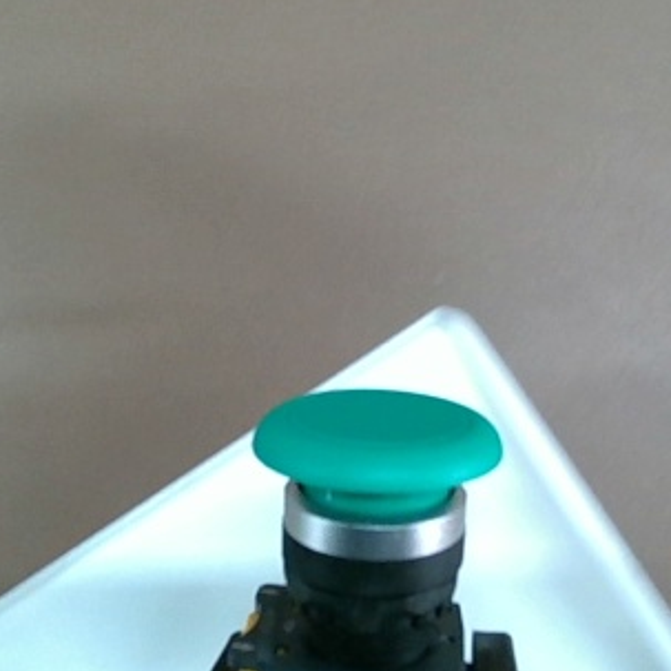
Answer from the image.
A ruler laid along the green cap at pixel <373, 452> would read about 1.5 in.
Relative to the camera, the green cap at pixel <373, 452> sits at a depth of 5.1 in.
